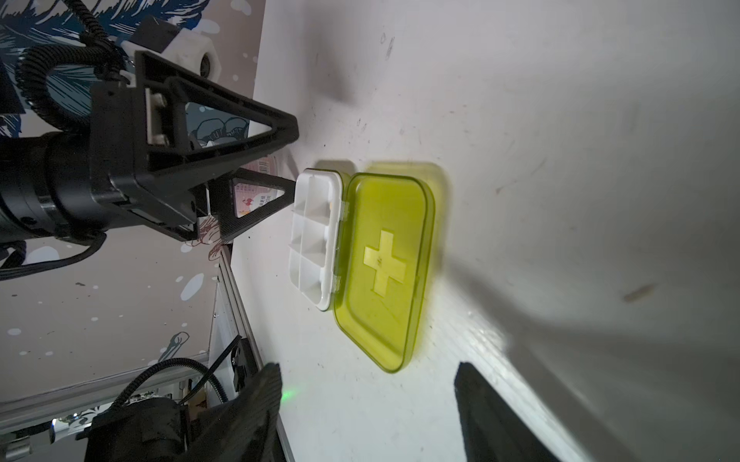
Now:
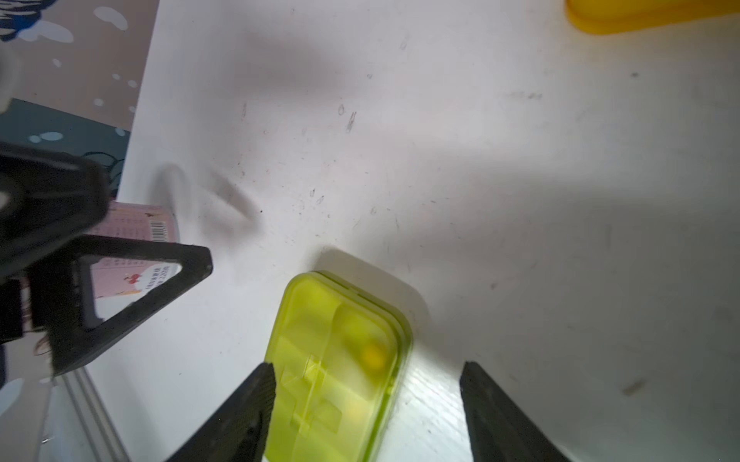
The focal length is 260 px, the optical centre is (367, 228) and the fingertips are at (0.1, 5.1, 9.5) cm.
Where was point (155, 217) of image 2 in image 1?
[262, 158]
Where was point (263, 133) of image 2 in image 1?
[328, 75]
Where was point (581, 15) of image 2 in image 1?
out of view
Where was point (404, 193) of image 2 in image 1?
[427, 109]
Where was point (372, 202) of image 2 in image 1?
[402, 122]
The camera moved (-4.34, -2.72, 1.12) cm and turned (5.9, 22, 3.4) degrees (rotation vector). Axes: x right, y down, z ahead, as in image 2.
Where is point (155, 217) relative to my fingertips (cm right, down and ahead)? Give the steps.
Same point in image 1: (262, 158)
Lens distortion: small
Corrected for the turn = (262, 158) rotated by (-5.9, -22, -3.4) degrees = (116, 182)
Parallax in x = 116 - 155 = -39 px
Pixels from centre = 116 - 367 = -251 px
Depth = (focal length * move right - pixels from centre * move ahead) / parallax = (260 * (-4.34) - (-251) * 1.12) / (-39) = (-1128.4 - (-281.12)) / (-39) = -847.28 / (-39) = 21.7 cm
Right of the camera ≈ -17.8 cm
Down from the camera ≈ -0.8 cm
Offset = (right, down, depth) - fingertips = (-17.8, -0.8, 21.7) - (0.1, 5.1, 9.5) = (-17.9, -5.9, 12.2) cm
Between the fingers? no
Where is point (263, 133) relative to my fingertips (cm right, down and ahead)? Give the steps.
Same point in image 1: (328, 75)
Lens distortion: small
Corrected for the turn = (328, 75) rotated by (-5.9, -22, -3.4) degrees = (210, 96)
Parallax in x = 210 - 263 = -53 px
Pixels from centre = 210 - 367 = -157 px
Depth = (focal length * move right - pixels from centre * move ahead) / parallax = (260 * (-4.34) - (-157) * 1.12) / (-53) = (-1128.4 - (-175.84)) / (-53) = -952.56 / (-53) = 18.0 cm
Right of the camera ≈ -7.2 cm
Down from the camera ≈ -6.2 cm
Offset = (right, down, depth) - fingertips = (-7.2, -6.2, 18.0) - (0.1, 5.1, 9.5) = (-7.3, -11.3, 8.5) cm
Between the fingers? no
